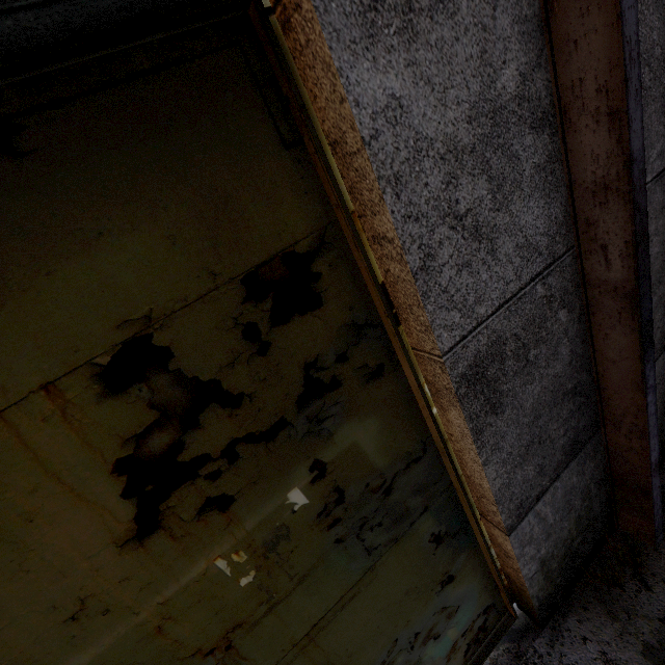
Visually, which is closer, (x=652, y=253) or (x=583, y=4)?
(x=583, y=4)

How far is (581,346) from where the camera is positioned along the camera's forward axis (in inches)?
76.2

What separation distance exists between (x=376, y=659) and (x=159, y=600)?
4.68ft

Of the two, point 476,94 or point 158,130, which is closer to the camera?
point 158,130

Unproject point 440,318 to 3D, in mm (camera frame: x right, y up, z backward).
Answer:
(442, 58, -1367)

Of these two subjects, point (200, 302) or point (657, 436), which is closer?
point (200, 302)

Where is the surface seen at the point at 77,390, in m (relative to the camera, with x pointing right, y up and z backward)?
(-0.78, -0.18, -1.01)

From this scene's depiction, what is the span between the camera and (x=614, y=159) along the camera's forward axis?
142 cm

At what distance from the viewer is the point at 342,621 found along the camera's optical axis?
5.67ft

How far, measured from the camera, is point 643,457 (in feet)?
7.04

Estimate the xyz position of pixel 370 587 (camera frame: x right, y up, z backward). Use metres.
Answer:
(0.20, -1.37, -1.78)

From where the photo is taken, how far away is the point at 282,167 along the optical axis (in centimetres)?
118

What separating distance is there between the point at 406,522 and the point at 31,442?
5.59 feet

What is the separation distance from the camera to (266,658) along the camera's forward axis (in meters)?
1.54

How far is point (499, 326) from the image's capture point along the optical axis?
155cm

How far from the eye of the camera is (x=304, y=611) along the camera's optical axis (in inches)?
62.9

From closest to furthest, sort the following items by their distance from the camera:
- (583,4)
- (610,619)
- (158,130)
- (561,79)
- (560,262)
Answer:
(158,130), (583,4), (561,79), (560,262), (610,619)

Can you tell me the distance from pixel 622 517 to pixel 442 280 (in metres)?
2.79

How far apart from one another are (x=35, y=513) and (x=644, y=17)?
331 centimetres

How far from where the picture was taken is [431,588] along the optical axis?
2.04m

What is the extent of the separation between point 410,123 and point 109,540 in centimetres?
176

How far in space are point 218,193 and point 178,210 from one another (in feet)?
0.46

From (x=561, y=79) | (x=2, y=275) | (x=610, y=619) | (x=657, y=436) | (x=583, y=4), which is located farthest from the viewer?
(x=610, y=619)
